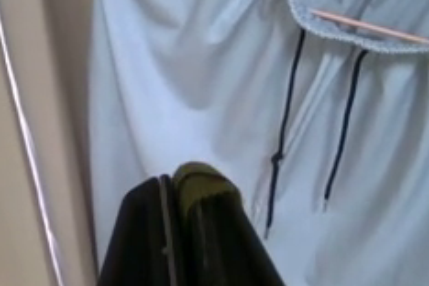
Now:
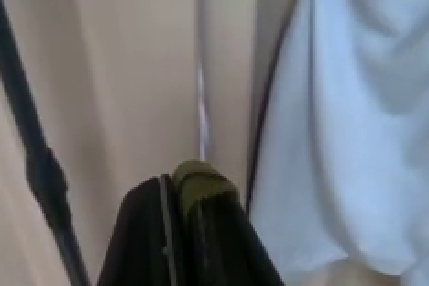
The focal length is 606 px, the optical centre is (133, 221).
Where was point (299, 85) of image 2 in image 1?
[109, 90]
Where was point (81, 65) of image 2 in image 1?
out of view
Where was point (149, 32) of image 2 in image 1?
out of view
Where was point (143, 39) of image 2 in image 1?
out of view
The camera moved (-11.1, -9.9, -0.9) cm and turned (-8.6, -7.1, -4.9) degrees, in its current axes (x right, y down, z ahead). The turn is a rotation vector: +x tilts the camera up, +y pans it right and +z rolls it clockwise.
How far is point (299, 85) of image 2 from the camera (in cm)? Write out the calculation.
Match in image 1: (109, 90)
Lens distortion: small
Without the rotation = (109, 90) rotated by (8.6, 7.1, 4.9) degrees = (201, -8)
Shift in x = 201 - 299 = -98 px
Pixels from centre = 201 - 133 = 68 px
Depth = (focal length * move right - pixels from centre * move ahead) / shift = (606 * (-11.1) - 68 * (-0.9)) / (-98) = (-6726.6 - (-61.2)) / (-98) = -6665.4 / (-98) = 68.0 cm
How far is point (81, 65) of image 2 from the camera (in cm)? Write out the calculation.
Match in image 1: out of view, so can't triangulate
Estimated depth ≈ 74.4 cm
